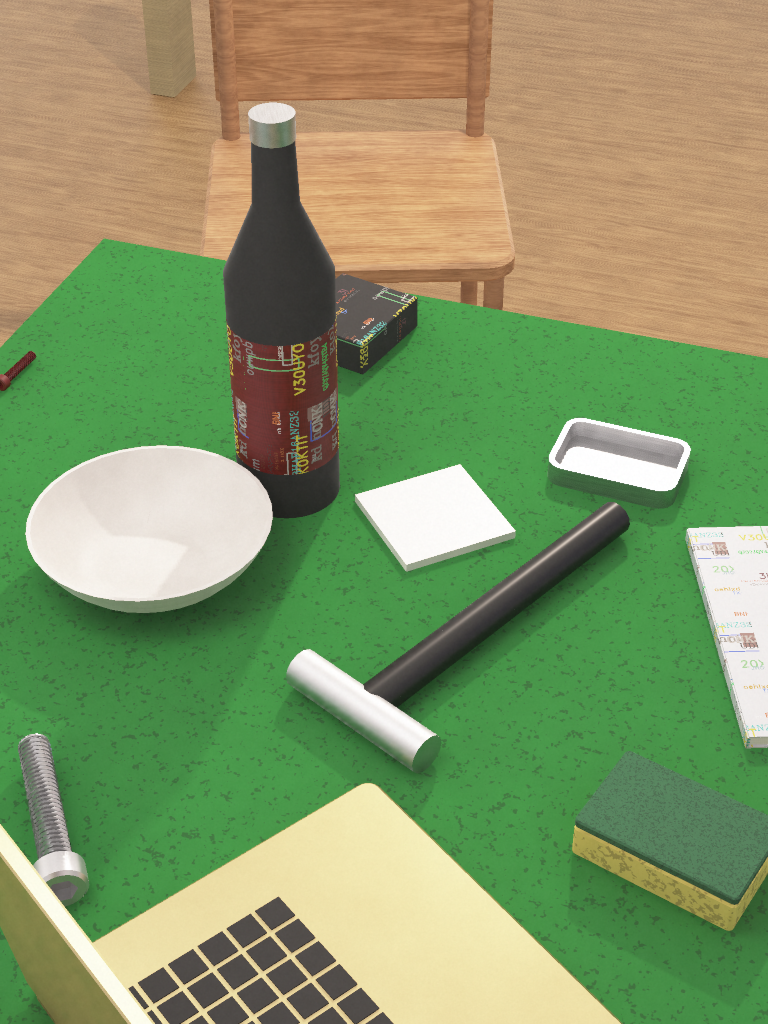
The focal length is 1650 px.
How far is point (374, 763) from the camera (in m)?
1.018
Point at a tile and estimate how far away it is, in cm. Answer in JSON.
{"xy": [434, 517], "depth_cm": 119.4}
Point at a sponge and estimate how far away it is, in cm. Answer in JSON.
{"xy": [675, 839], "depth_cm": 93.3}
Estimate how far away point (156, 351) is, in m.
1.375
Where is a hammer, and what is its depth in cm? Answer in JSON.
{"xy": [446, 647], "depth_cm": 106.5}
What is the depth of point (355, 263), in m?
2.265
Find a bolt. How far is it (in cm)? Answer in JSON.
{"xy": [50, 822], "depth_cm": 95.1}
